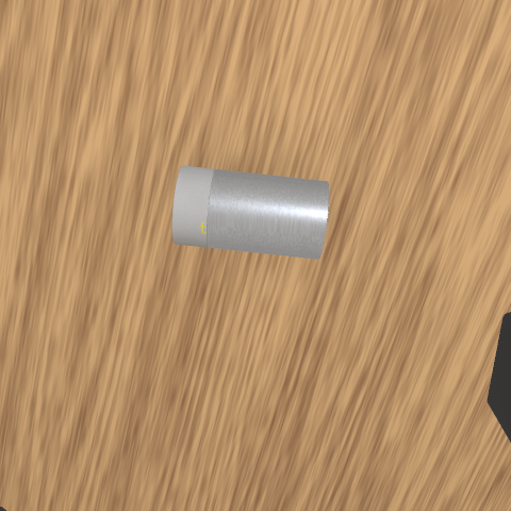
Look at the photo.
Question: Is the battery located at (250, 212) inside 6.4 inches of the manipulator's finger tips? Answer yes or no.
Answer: yes

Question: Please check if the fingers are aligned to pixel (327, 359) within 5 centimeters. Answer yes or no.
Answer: no

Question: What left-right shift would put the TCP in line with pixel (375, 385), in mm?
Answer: For pixel (375, 385): 61 millimeters right.

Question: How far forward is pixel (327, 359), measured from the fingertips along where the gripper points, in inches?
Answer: 5.7 inches ahead.

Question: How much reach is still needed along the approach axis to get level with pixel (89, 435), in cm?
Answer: 14.2 centimeters in the pointing direction.

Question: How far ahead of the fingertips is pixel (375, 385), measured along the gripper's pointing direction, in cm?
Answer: Pixel (375, 385) is 14.4 centimeters ahead.

